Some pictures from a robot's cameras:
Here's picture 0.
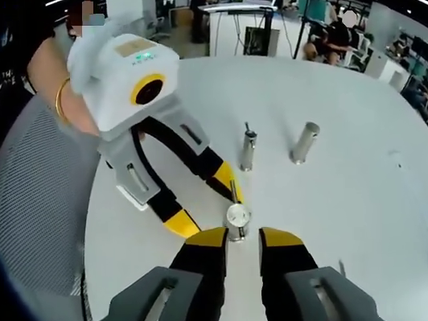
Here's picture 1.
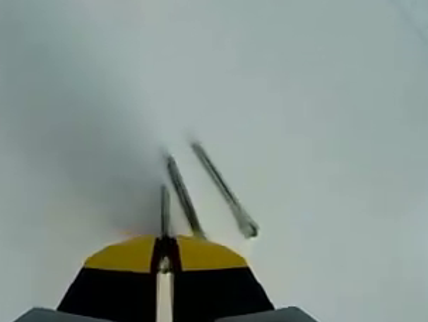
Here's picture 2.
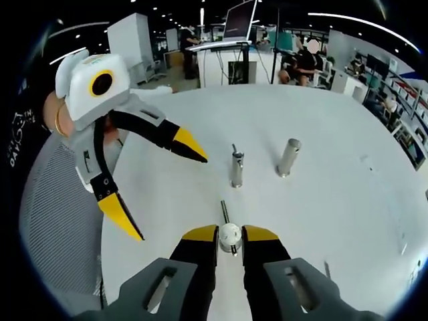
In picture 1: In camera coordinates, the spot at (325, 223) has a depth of 15.2 cm.
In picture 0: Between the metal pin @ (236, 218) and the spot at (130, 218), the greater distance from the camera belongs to the spot at (130, 218).
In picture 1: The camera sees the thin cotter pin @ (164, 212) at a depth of 13.3 cm.
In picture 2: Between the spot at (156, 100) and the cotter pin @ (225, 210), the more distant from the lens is the spot at (156, 100).
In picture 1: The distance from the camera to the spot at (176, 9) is 16.0 cm.
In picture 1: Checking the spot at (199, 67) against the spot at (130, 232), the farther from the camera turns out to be the spot at (199, 67).
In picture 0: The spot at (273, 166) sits 22.5 cm from the camera.
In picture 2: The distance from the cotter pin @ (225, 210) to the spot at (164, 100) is 43.0 cm.
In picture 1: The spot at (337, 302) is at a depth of 14.4 cm.
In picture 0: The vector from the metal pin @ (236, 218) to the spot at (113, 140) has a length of 11.6 cm.
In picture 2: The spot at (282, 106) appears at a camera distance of 36.8 cm.
